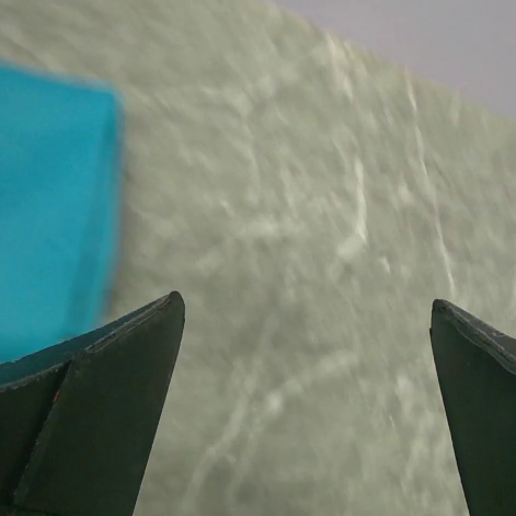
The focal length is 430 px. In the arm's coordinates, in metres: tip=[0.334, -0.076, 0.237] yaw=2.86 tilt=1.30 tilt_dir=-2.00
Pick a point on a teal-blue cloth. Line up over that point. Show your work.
Teal-blue cloth: pixel (47, 172)
Spot straight below the gripper: (179, 374)
Error right in the image ~ -0.111 m
Error up in the image ~ 0.109 m
Image right, in the arm's axes = (cos(yaw), sin(yaw)) = (cos(2.86), sin(2.86)) = (-0.961, 0.278)
Image up, in the arm's axes = (-sin(yaw), cos(yaw)) = (-0.278, -0.961)
Move = error right * image right + error up * image up = -0.111 * (-0.961, 0.278) + 0.109 * (-0.278, -0.961) = (0.076, -0.136) m
New position = tip + move = (0.334, -0.076) + (0.076, -0.136) = (0.410, -0.212) m
Length of the move = sqrt(0.076**2 + (-0.136)**2) = 0.156 m
Lined up to begin with (within 0.02 m)? 0.156 >= 0.02, so no
